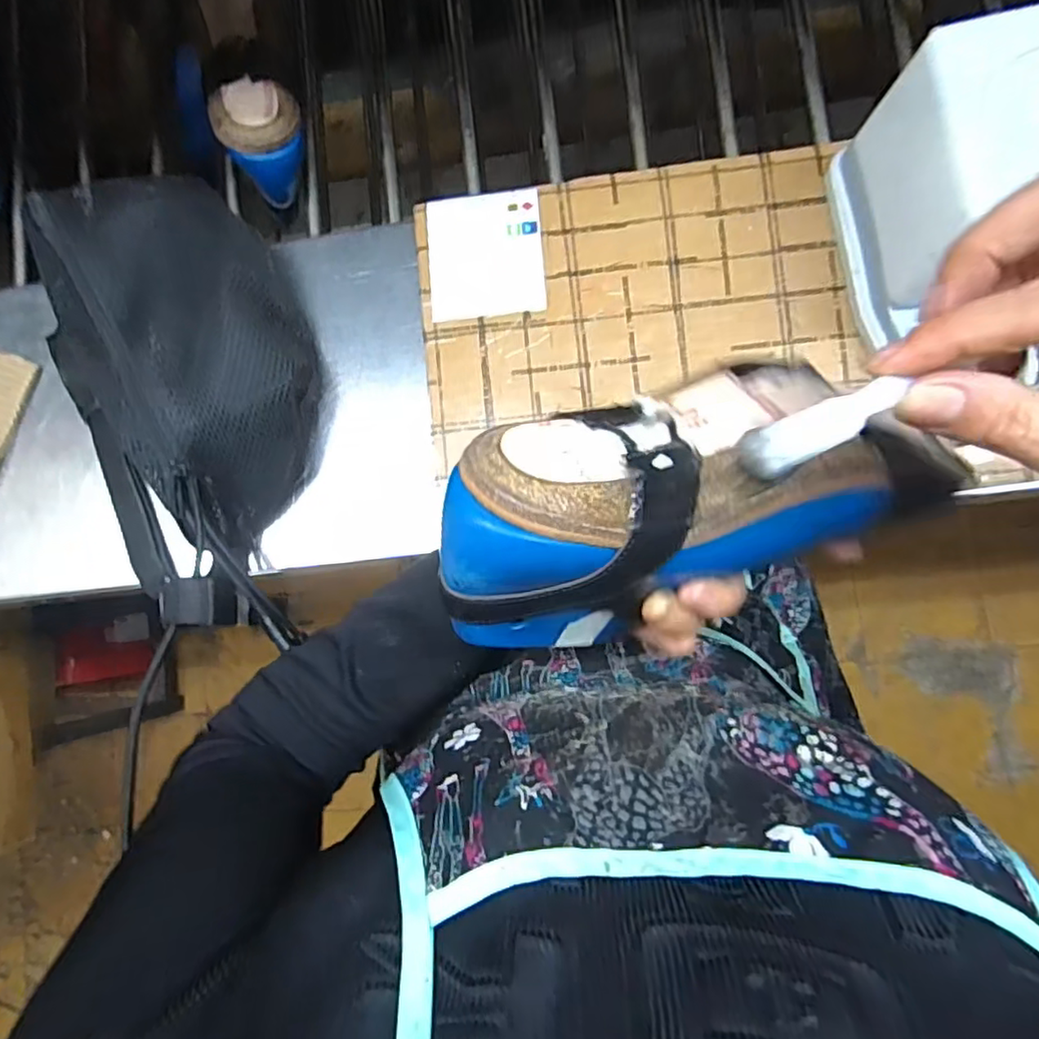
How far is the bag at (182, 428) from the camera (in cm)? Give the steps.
Edges: (116, 181), (295, 646)
Physical size parallel to the image plane ≈ 31.5 cm
Size in pixels = √((295 − 116)² + (646 − 181)²) = 498 px
Focal length ≈ 630 px
Distance = focal length × physical size ÷ size in pixels = 630 × 31.5 ÷ 498 = 39.8 cm
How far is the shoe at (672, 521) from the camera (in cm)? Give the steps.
Edges: (441, 589), (949, 450)
Physical size parallel to the image plane ≈ 20.7 cm
Size in pixels = √((949 − 441)² + (589 − 450)²) = 527 px
Distance = focal length × physical size ÷ size in pixels = 630 × 20.7 ÷ 527 = 24.7 cm
